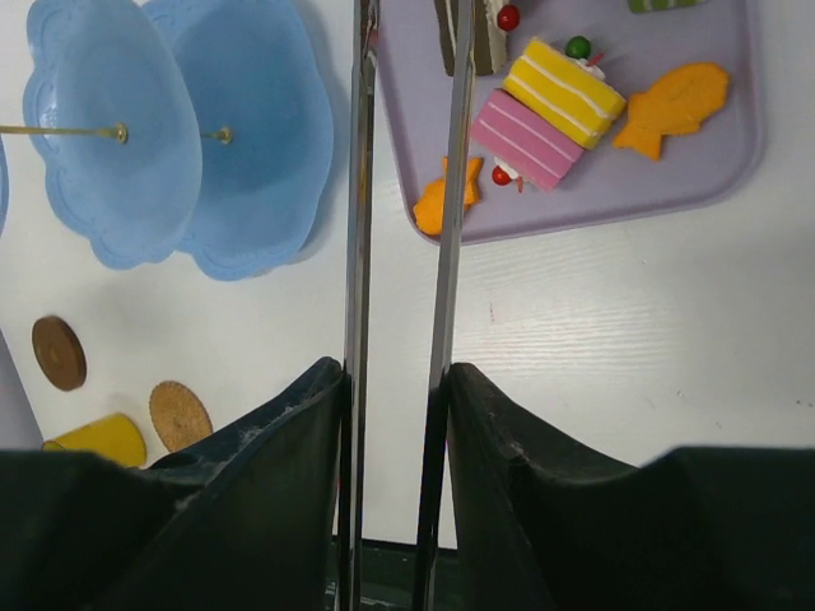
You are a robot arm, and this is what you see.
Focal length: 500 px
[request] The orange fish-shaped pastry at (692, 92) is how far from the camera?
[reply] Around 265 mm.
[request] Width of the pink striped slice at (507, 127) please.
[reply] Just about 31 mm.
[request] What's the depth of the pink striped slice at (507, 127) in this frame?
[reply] I'd say 302 mm.
